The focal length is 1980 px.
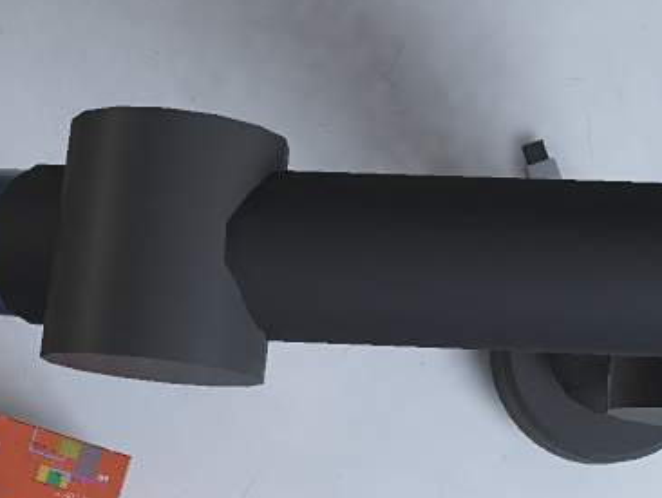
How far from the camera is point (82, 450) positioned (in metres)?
0.887

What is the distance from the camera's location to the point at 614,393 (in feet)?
2.958

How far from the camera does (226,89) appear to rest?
3.611 feet

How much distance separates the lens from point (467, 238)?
76.2 centimetres

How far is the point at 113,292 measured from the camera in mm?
760

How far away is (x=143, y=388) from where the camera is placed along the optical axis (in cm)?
106.8

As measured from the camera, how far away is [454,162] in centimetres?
111.5

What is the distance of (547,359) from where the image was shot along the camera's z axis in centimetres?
106.9

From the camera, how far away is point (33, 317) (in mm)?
832
